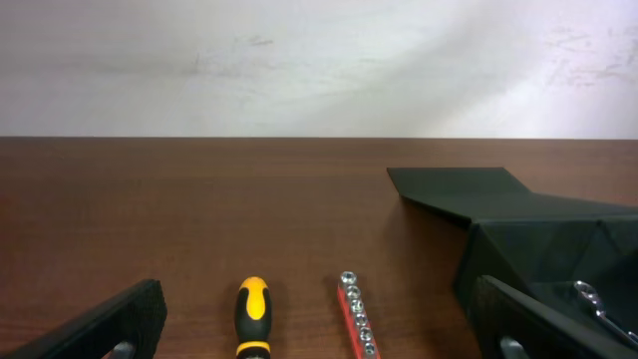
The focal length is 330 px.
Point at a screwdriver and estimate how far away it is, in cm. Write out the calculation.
Position in the image: (253, 307)
Opposite edges: (234, 317), (271, 317)
Apparent size = 271 − 234 = 37 px
Actual size ≈ 2.8 cm
Depth = focal length × actual size ÷ apparent size = 330 × 2.8 ÷ 37 = 25.0 cm
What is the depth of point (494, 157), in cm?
58.8
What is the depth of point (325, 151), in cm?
57.6
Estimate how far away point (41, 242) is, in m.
0.35
